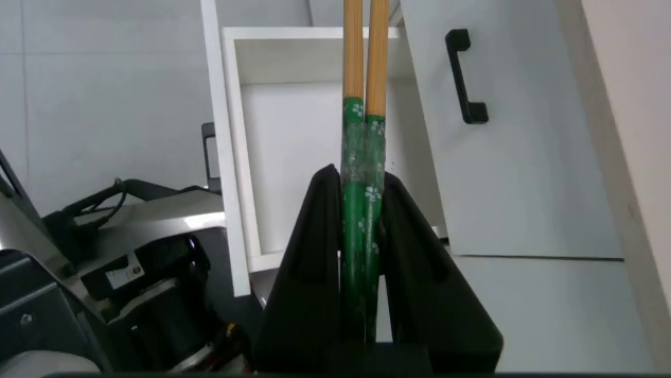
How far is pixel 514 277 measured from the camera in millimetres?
336

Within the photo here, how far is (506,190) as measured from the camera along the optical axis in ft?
1.102

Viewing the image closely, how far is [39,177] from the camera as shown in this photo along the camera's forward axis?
82.8 cm

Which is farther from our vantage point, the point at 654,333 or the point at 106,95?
the point at 106,95

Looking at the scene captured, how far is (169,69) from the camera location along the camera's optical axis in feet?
2.979

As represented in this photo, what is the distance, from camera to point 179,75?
910 mm

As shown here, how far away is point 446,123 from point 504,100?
0.095m

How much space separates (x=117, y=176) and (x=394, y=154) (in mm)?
710

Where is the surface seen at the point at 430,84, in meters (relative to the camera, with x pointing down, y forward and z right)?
(-0.134, 0.439, 0.122)

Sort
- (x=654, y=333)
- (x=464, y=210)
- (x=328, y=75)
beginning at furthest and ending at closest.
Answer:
(x=328, y=75) > (x=464, y=210) > (x=654, y=333)

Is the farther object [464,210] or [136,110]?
[136,110]

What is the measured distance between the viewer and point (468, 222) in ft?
1.313

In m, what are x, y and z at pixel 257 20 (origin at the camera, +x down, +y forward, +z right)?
(-0.476, 0.959, -0.223)

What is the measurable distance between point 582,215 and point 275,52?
43.3cm

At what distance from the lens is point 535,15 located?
0.280 m

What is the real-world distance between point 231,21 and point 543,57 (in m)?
0.890

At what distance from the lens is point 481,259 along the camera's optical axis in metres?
0.383
